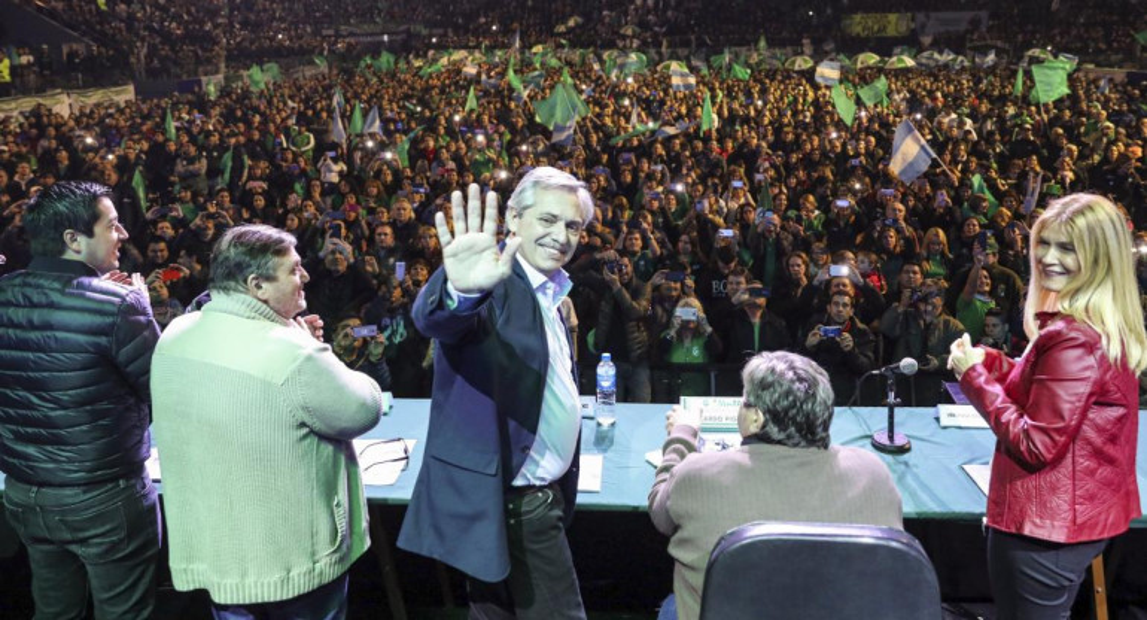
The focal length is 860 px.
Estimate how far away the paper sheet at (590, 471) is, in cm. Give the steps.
Opposite edges: (591, 453), (589, 493)
True size parallel to the image plane ~ 13.7 cm
Apparent size = sqrt((591 - 589)**2 + (493 - 453)**2) = 40 px
Distance from the camera = focal length * true size / apparent size = 860 * 13.7 / 40 = 294.6 cm
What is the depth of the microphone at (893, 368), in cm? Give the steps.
Opposite edges: (869, 371), (917, 371)
True size parallel to the image plane ~ 16.4 cm
Apparent size = 917 - 869 = 48 px
Distance from the camera = focal length * true size / apparent size = 860 * 16.4 / 48 = 293.8 cm
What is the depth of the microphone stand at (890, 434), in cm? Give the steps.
Opposite edges: (884, 369), (898, 455)
True size parallel to the image plane ~ 32.7 cm
Apparent size = sqrt((898 - 884)**2 + (455 - 369)**2) = 87 px
Distance from the camera = focal length * true size / apparent size = 860 * 32.7 / 87 = 323.2 cm
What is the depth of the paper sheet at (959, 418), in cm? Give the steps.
Opposite edges: (937, 417), (984, 419)
True size parallel to the image plane ~ 19.5 cm
Apparent size = sqrt((984 - 937)**2 + (419 - 417)**2) = 47 px
Distance from the camera = focal length * true size / apparent size = 860 * 19.5 / 47 = 356.8 cm
